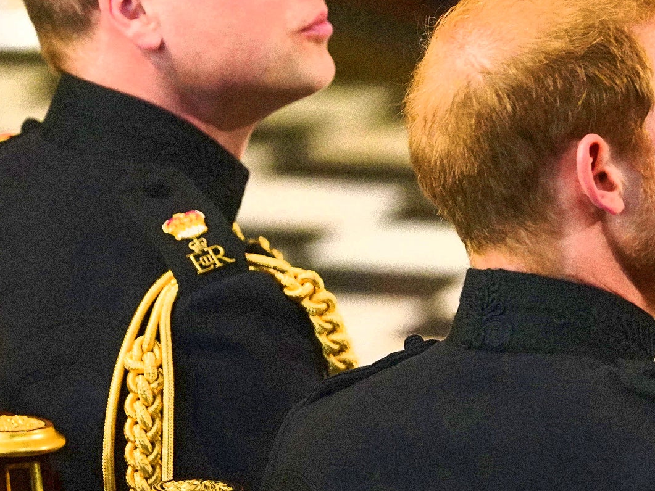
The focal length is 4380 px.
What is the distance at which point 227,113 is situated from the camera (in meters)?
3.88

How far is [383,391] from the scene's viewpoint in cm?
281

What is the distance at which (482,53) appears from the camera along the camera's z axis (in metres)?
2.76

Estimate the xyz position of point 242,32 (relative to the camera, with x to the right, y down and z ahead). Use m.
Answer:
(-0.07, -0.19, 3.85)

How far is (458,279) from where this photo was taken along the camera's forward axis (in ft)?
29.0

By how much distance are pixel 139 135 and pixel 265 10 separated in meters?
0.17

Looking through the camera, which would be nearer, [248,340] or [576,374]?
[576,374]

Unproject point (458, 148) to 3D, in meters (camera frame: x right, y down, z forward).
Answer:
(0.08, -0.06, 2.81)

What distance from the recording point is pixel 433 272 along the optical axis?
8.90 metres

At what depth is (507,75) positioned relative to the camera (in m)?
2.74

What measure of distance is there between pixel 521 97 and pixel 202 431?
77 cm

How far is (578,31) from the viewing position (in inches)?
108

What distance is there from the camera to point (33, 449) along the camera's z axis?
9.04 ft

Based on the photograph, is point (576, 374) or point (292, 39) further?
point (292, 39)

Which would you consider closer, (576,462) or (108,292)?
(576,462)

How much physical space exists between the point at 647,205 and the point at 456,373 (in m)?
0.16

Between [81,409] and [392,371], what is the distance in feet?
1.90

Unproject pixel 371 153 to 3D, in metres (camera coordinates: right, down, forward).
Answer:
(0.11, -0.22, 10.65)

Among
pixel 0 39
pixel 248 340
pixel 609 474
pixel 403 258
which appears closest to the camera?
pixel 609 474

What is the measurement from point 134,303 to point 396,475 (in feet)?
2.69

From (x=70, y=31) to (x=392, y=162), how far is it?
262 inches

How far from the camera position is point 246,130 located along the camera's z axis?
3943mm

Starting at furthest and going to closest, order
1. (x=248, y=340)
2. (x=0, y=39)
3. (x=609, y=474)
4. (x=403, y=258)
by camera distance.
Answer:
(x=0, y=39) → (x=403, y=258) → (x=248, y=340) → (x=609, y=474)
